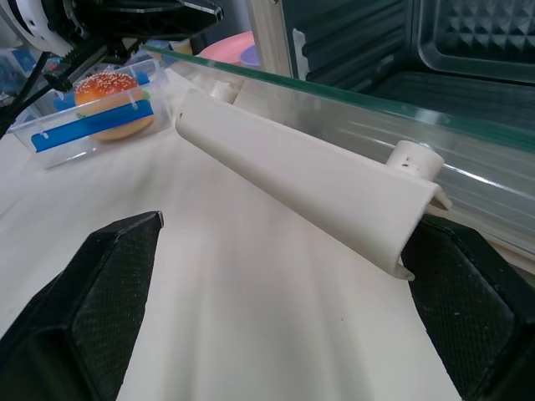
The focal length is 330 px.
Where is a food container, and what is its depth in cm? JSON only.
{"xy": [60, 137], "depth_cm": 40.1}
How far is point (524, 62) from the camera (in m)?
0.288
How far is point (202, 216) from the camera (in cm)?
29.6
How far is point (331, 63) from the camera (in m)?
0.279
